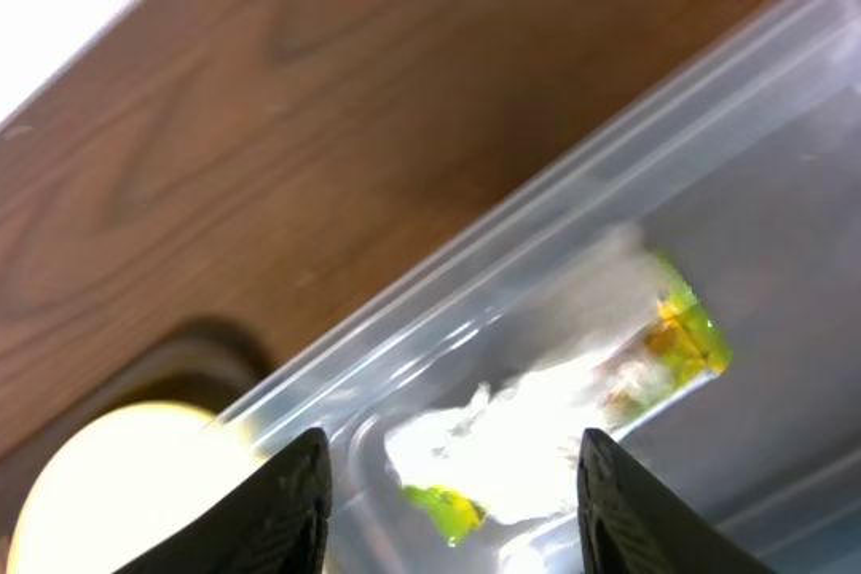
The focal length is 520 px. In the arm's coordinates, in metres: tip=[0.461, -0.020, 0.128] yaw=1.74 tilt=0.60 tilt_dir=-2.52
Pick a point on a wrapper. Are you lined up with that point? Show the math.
Wrapper: pixel (557, 423)
Spot straight below the gripper: (537, 400)
Error right in the image ≈ 0.008 m
Error up in the image ≈ -0.008 m
Image right, in the arm's axes = (cos(yaw), sin(yaw)) = (cos(1.74), sin(1.74)) = (-0.168, 0.986)
Image up, in the arm's axes = (-sin(yaw), cos(yaw)) = (-0.986, -0.168)
Move = error right · image right + error up · image up = 0.008 · (-0.168, 0.986) + (-0.008) · (-0.986, -0.168) = (0.007, 0.009) m
Goal = tip + move = (0.461, -0.020) + (0.007, 0.009) = (0.468, -0.011) m
Length of the move = √(0.007² + 0.009²) = 0.011 m
Lined up (within 0.02 m)? 0.011 < 0.02, so yes
